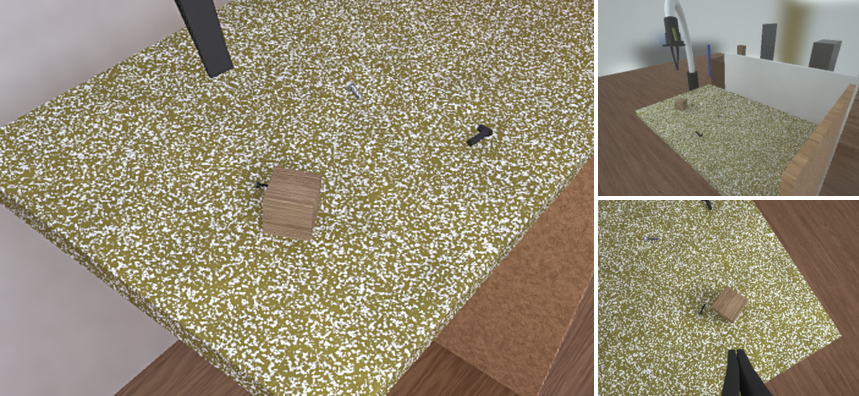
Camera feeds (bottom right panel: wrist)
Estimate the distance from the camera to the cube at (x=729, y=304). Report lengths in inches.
about 10.6 inches
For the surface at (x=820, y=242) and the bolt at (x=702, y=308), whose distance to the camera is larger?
the surface at (x=820, y=242)
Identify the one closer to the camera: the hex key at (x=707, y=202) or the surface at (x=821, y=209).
the hex key at (x=707, y=202)
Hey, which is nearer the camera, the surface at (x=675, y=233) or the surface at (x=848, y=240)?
the surface at (x=675, y=233)
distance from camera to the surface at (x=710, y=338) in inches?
about 11.9 inches
